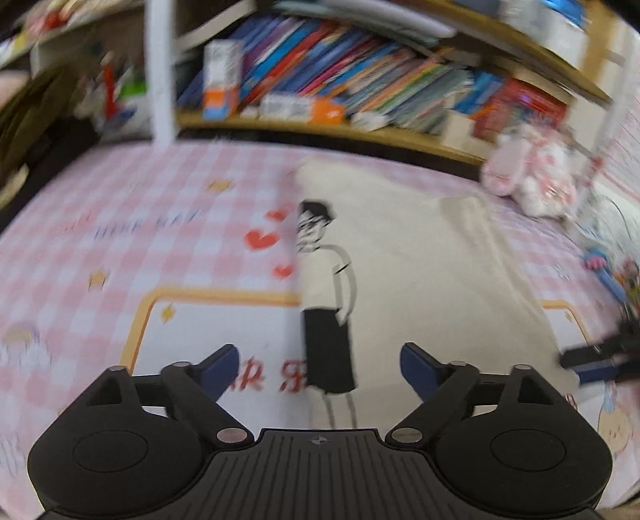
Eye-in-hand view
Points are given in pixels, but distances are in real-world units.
[request] How much is the distance from the spot at pixel (471, 41) to the spot at pixel (376, 188)?
[reply] around 47.2 cm
[request] need distance the spot at pixel (365, 405) to the spot at pixel (402, 231)
[reply] around 20.9 cm
[request] Would the spot at pixel (320, 495) be farther from the viewpoint than the spot at pixel (471, 41)? (yes/no)
[reply] no
[request] What's the camera's distance to the spot at pixel (475, 264)?
[reply] around 32.2 cm
[request] Is it the spot at pixel (376, 188) or the spot at pixel (205, 313) that's closer to the camera?
[reply] the spot at pixel (205, 313)
[request] how far away is the spot at pixel (320, 495) from the spot at pixel (475, 264)
[reply] around 33.7 cm
[request] What is the depth value of the spot at pixel (402, 231)?
[reply] around 33.5 cm
[request] Checking: how far is the spot at pixel (365, 405) from my camera right now?
[reply] around 19.6 cm
